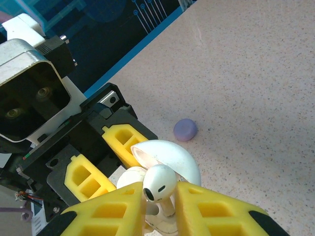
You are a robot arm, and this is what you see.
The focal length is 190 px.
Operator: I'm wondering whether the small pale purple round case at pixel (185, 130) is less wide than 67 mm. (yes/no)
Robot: yes
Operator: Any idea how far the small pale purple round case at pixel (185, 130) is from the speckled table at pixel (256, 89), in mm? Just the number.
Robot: 168
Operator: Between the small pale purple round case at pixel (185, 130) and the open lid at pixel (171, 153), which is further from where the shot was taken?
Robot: small pale purple round case
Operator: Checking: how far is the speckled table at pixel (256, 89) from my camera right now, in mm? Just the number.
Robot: 393
